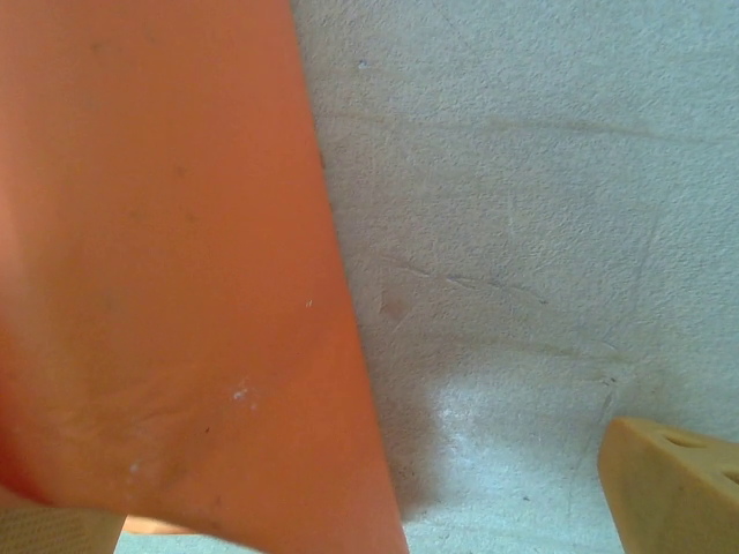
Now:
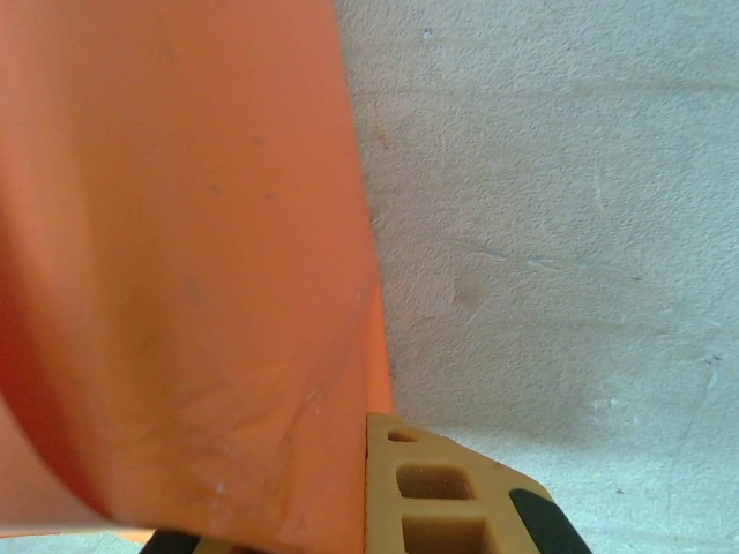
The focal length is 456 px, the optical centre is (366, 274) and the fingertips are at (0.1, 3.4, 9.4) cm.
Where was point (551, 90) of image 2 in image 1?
[470, 123]
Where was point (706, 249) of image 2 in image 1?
[605, 279]
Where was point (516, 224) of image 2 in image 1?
[437, 244]
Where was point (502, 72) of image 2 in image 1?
[428, 103]
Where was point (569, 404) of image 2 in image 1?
[482, 414]
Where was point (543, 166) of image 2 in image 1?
[462, 193]
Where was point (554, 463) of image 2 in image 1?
[468, 468]
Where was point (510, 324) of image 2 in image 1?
[431, 337]
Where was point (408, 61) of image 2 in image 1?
[344, 89]
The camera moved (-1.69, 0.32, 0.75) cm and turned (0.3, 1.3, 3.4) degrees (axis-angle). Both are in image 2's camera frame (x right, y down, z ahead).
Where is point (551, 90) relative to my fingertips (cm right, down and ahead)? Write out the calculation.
In image 1: (470, 123)
Lens distortion: small
Corrected for the turn = (470, 123) rotated by (-0.3, -1.3, -3.4) degrees = (450, 121)
Disparity in x = 450 - 551 = -101 px
Pixels from centre = 450 - 366 = 84 px
Depth = (focal length * move right - pixels from centre * move ahead) / disparity = (456 * (-1.69) - 84 * 0.75) / (-101) = (-770.64 - 63) / (-101) = -833.64 / (-101) = 8.3 cm
Right of the camera = (x - centre x) * depth / focal length = (551 - 366) * 8.3 / 456 = 3.4 cm
Down from the camera = (y - centre y) * depth / focal length = (90 - 274) * 8.3 / 456 = -3.3 cm
From the fingertips = (right, down, depth) - fingertips = (3.4, -3.3, 8.3) - (0.1, 3.4, 9.4) = (3.3, -6.7, -1.1) cm
Between the fingers? no
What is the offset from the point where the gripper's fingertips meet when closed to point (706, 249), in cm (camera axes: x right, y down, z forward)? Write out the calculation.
In image 1: (605, 279)
Lens distortion: small
Corrected for the turn = (605, 279) rotated by (-0.3, -1.3, -3.4) degrees = (592, 268)
Disparity in x = 592 - 706 = -114 px
Pixels from centre = 592 - 366 = 226 px
Depth = (focal length * move right - pixels from centre * move ahead) / disparity = (456 * (-1.69) - 226 * 0.75) / (-114) = (-770.64 - 169.5) / (-114) = -940.14 / (-114) = 8.2 cm
Right of the camera = (x - centre x) * depth / focal length = (706 - 366) * 8.2 / 456 = 6.1 cm
Down from the camera = (y - centre y) * depth / focal length = (249 - 274) * 8.2 / 456 = -0.4 cm
From the fingertips = (right, down, depth) - fingertips = (6.1, -0.4, 8.2) - (0.1, 3.4, 9.4) = (6.0, -3.8, -1.2) cm
Between the fingers? no
